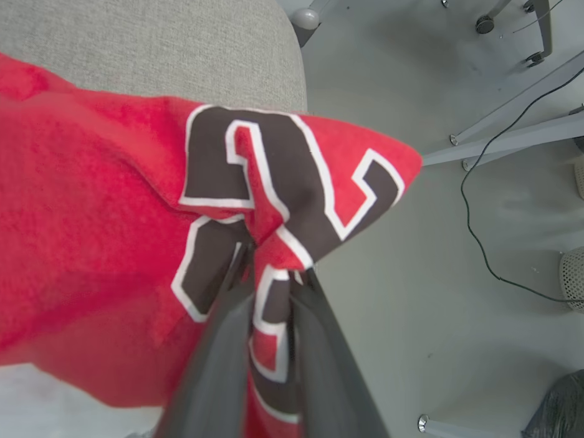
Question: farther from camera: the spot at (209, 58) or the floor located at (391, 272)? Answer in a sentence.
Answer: Of the spot at (209, 58) and the floor located at (391, 272), the camera is farther from the floor located at (391, 272).

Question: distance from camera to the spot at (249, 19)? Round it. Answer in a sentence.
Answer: The depth of the spot at (249, 19) is 0.26 meters.

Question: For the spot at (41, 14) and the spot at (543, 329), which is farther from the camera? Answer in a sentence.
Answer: Checking the spot at (41, 14) against the spot at (543, 329), the farther from the camera turns out to be the spot at (543, 329).

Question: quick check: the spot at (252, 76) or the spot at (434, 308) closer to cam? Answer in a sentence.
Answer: The spot at (252, 76) and the spot at (434, 308) differ in depth, and the closer of them is the spot at (252, 76).

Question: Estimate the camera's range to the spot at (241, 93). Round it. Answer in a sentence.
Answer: The depth of the spot at (241, 93) is 0.24 meters.

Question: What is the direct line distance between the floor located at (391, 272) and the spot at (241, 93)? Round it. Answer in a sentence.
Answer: The Euclidean distance from the floor located at (391, 272) to the spot at (241, 93) measures 0.72 meters.

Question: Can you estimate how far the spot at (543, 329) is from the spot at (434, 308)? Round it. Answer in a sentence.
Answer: The 3D distance between the spot at (434, 308) and the spot at (543, 329) comes to 0.53 meters.

